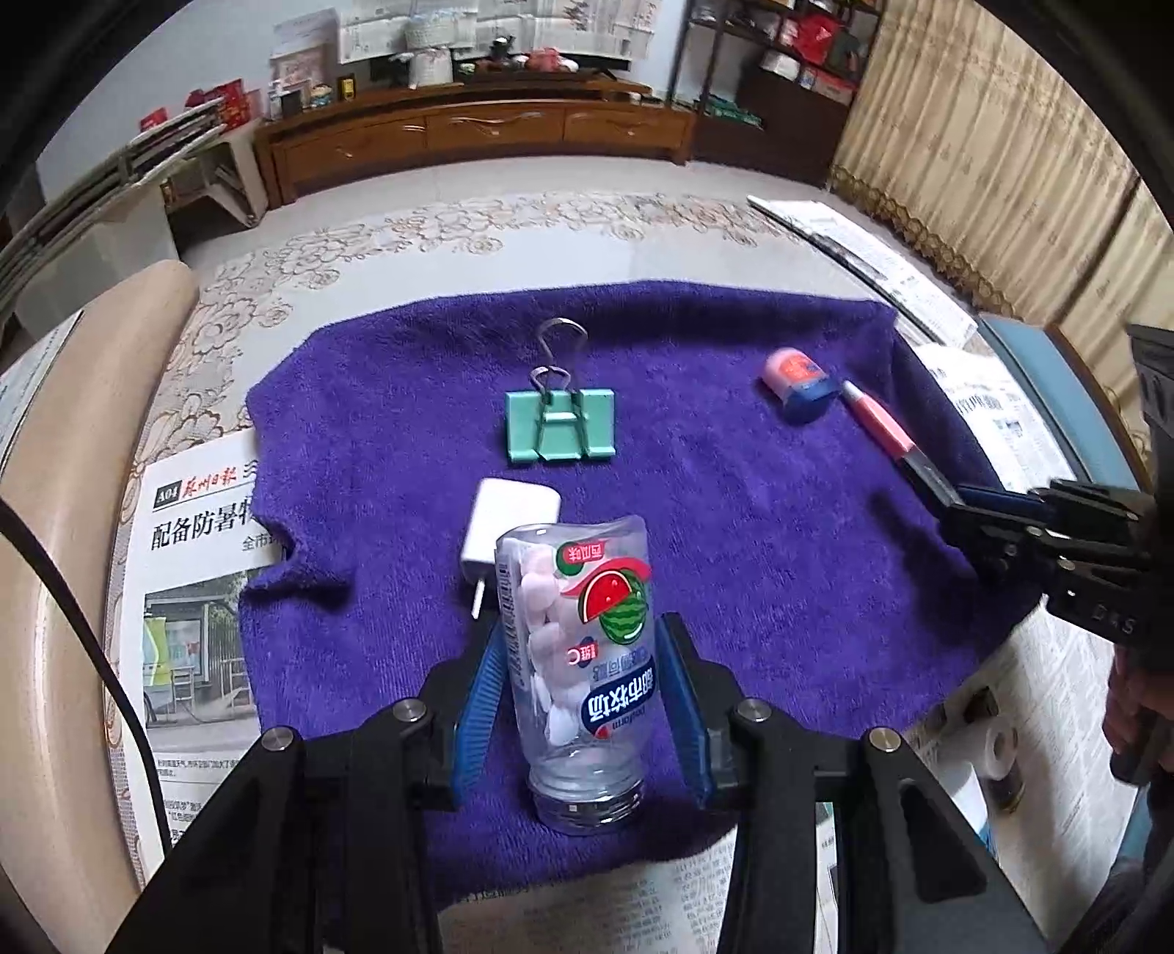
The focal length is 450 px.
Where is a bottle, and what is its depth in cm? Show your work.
Pixel: (572, 588)
Endpoints: (511, 684), (655, 670)
Size in the image = √((655 - 511)² + (684 - 670)²) = 145 px
Real size ≈ 3.3 cm
Depth = focal length × real size / size in the image = 450 × 3.3 / 145 = 10.2 cm
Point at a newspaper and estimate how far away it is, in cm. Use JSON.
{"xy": [197, 544], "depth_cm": 14.5}
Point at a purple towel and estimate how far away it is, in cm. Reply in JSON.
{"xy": [805, 568], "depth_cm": 16.5}
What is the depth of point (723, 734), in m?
0.072
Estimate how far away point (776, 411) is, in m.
0.206
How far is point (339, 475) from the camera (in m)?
0.145
